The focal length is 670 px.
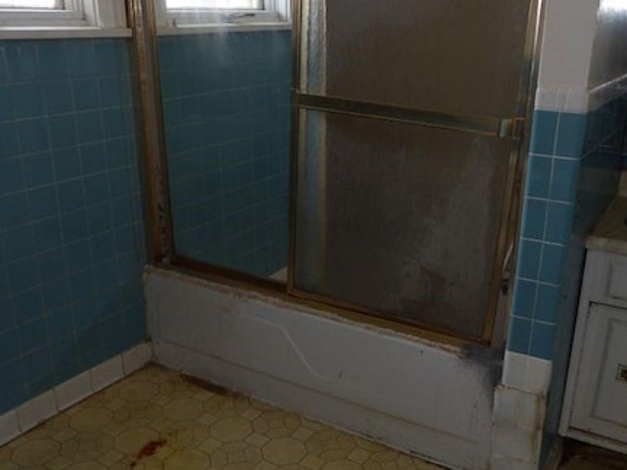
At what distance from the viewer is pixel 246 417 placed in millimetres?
2212

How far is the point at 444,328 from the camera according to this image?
6.14ft

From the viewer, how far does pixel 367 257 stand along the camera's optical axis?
1.97 metres

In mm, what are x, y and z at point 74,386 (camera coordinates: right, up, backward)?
(-797, -508, -2271)

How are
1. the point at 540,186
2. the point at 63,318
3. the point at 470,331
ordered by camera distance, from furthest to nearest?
the point at 63,318 > the point at 470,331 > the point at 540,186

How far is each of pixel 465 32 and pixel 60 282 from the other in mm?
1421

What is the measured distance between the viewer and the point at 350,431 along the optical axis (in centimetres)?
211

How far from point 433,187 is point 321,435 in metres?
0.88

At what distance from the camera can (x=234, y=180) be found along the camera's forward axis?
2.63 m

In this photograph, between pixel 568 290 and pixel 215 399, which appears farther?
pixel 215 399

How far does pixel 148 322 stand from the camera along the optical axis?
2492mm

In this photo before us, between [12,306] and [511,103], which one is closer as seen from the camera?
[511,103]

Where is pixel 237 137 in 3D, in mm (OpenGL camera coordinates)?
(-286, 368, -2582)

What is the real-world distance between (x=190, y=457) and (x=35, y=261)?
2.47ft

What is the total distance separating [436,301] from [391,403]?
354mm

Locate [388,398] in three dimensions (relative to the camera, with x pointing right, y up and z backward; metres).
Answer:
(0.22, -0.49, -1.98)

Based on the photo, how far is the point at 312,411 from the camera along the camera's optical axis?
2.18 meters

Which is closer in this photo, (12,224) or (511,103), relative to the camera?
(511,103)

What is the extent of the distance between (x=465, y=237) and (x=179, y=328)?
114 cm

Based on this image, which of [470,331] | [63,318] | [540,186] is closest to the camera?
[540,186]

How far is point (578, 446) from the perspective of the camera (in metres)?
2.05

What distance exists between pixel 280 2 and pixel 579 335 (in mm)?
1400

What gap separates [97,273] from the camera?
227 centimetres
